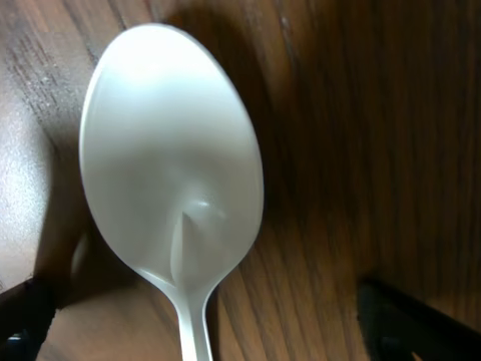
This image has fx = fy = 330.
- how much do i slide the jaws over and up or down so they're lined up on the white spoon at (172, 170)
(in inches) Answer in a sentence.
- Jog 0.2 in left and 1.7 in up.
